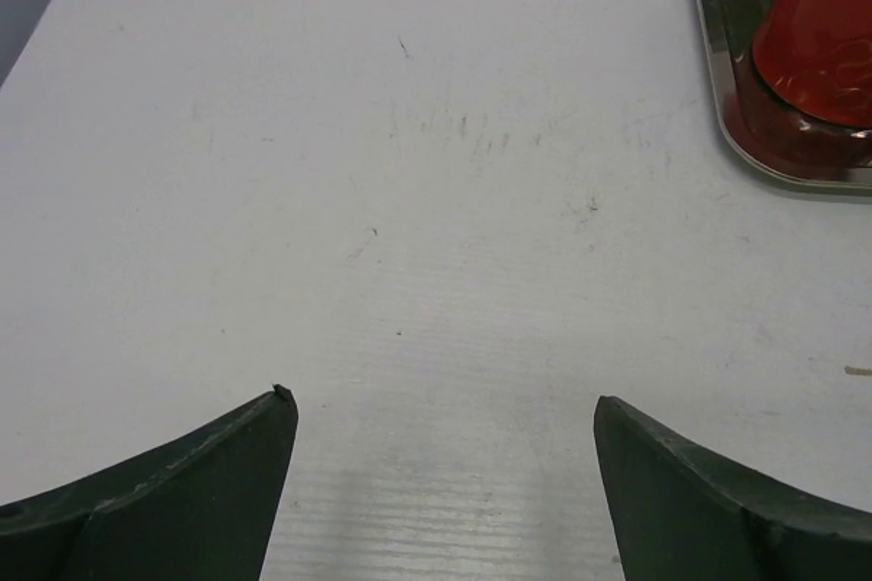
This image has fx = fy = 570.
Question: Of two statements, 'the metal tray seen at 816,154 is left of the centre' and 'the metal tray seen at 816,154 is right of the centre', which is true, the second or the first? Answer in JSON.
Answer: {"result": "the second"}

Question: Which side of centre would the red mug seen at 837,51 appear on in a copy of this photo wrongly mirrored left-to-right once, left or right? Answer in JSON.
Answer: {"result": "left"}

